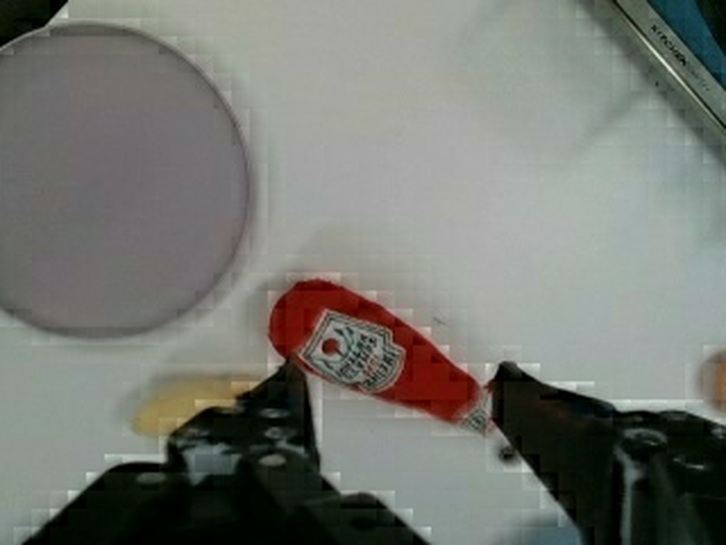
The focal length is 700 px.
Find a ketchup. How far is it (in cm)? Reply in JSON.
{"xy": [373, 359], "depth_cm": 53.0}
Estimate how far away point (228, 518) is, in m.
0.104
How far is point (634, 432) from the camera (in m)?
0.125
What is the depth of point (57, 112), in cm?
48.2
